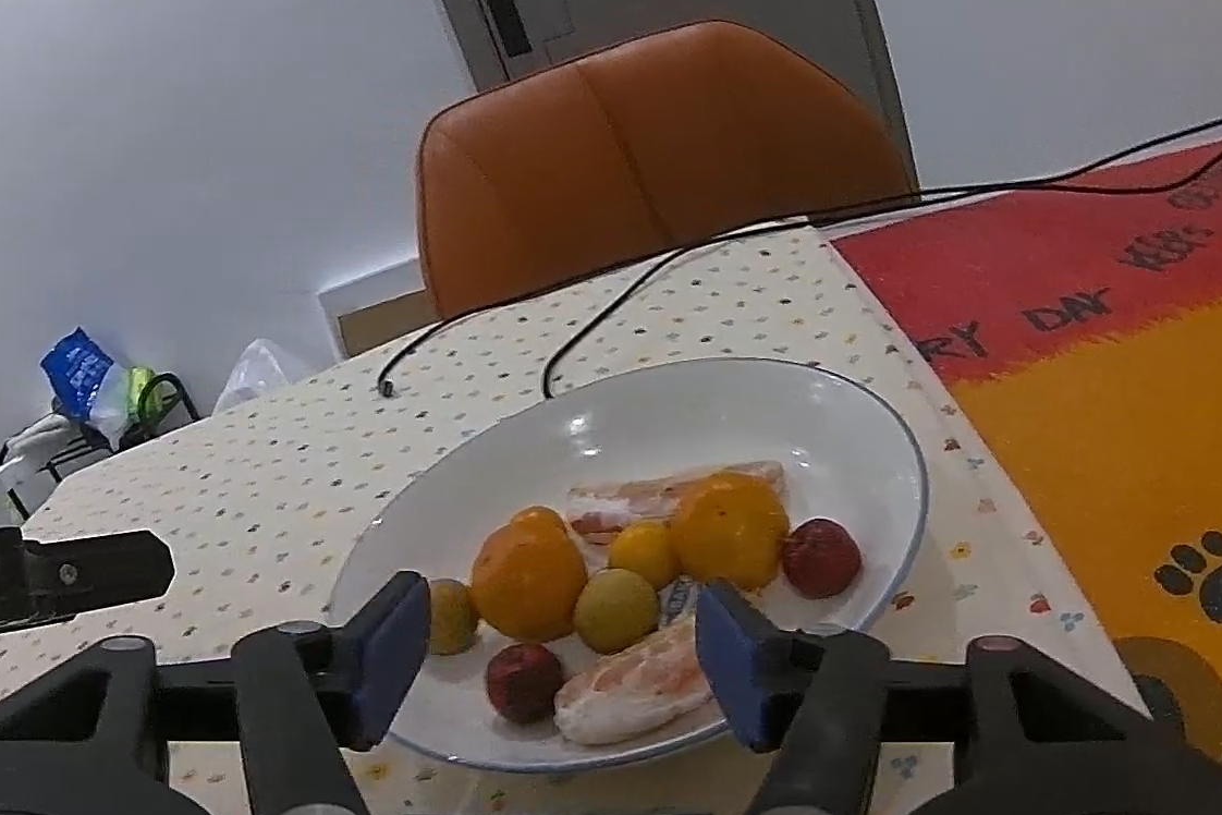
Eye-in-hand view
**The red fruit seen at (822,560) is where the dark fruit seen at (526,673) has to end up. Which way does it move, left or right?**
right

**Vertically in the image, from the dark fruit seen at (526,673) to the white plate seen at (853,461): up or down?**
up

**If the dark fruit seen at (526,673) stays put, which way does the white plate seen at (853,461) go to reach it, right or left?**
left

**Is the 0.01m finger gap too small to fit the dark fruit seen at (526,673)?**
yep

